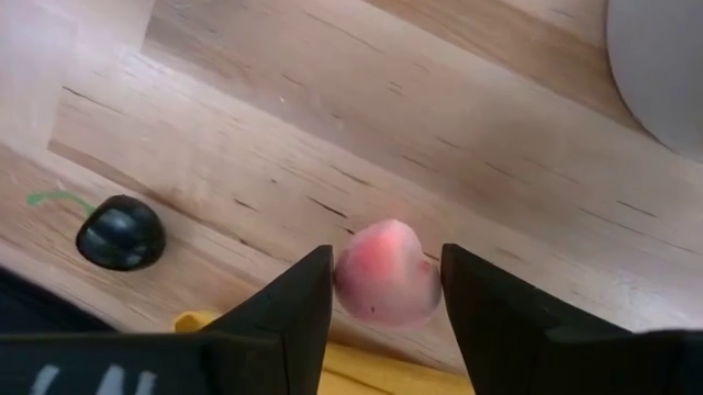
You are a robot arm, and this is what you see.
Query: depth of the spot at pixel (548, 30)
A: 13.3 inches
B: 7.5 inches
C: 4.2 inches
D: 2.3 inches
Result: C
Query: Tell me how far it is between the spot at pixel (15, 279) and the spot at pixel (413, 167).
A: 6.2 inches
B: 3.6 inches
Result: A
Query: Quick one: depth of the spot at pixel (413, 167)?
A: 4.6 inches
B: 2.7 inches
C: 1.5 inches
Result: A
